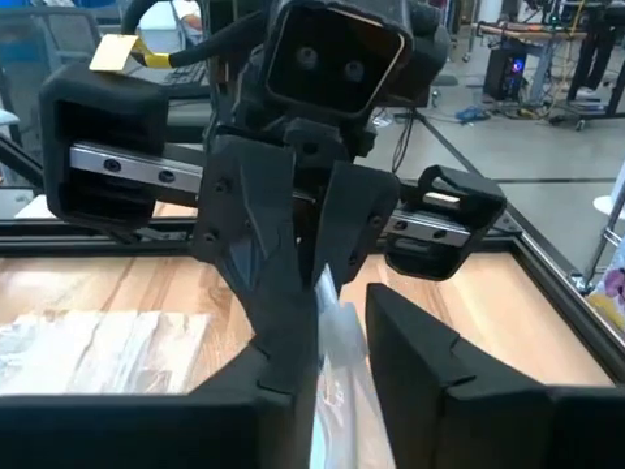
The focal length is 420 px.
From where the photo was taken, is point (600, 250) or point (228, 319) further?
point (600, 250)

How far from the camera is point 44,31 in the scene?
2023 mm

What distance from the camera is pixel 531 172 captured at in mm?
2885

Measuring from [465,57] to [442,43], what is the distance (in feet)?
17.437

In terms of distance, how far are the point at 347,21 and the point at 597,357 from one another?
0.419 metres

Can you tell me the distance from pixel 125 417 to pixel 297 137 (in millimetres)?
145

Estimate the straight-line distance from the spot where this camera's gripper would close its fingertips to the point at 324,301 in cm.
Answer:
2.0

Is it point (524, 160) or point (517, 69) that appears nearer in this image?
point (524, 160)

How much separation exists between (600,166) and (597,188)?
42.4 centimetres

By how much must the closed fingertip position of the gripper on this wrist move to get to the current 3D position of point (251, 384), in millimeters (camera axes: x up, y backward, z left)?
(-3, 51, 16)

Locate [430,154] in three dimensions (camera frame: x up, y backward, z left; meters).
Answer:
(0.593, -3.156, -0.871)

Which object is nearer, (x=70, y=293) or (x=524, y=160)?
(x=70, y=293)

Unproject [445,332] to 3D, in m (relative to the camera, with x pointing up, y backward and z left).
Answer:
(-0.018, -0.076, -0.024)

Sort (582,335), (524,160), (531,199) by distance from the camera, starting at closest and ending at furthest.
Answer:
(582,335), (531,199), (524,160)

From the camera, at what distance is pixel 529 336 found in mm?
437

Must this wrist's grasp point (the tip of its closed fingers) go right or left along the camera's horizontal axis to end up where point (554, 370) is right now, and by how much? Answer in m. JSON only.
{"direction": "right", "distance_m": 0.218}

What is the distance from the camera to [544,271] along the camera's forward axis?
1.671 feet

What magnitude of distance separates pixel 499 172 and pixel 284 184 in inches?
119.70

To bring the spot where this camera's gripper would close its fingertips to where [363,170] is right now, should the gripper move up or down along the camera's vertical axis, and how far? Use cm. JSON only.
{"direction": "up", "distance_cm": 4.2}

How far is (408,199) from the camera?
19.5 centimetres

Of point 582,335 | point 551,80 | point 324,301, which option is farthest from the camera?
point 551,80

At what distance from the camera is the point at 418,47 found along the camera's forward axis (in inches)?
6.20

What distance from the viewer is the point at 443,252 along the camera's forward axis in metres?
0.213

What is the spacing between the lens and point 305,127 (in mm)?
170

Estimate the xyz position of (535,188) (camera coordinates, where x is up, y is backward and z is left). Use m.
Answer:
(0.290, -2.681, -1.400)

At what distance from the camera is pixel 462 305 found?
0.478 m

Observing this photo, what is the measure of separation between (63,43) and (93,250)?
2.085m
